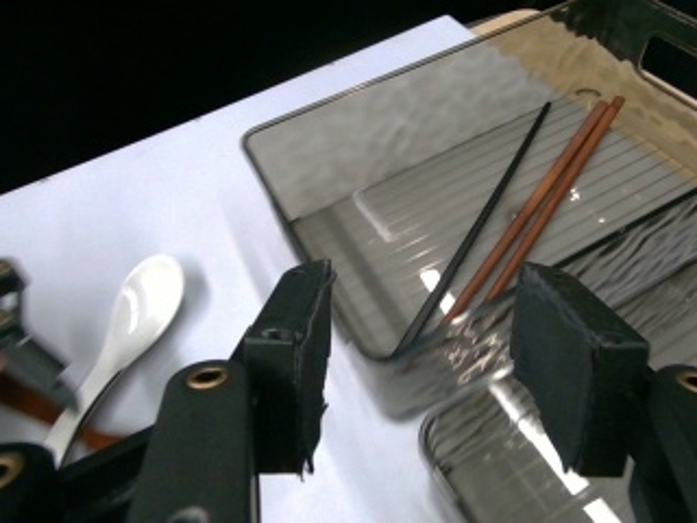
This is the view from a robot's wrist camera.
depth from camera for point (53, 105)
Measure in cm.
59.9 centimeters
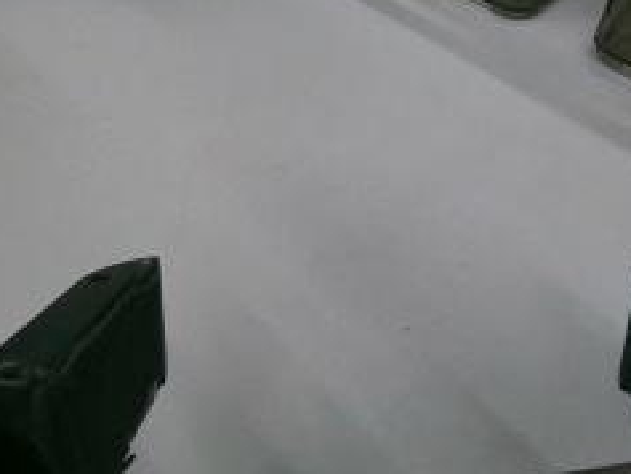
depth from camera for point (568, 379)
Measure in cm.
12.4 centimeters
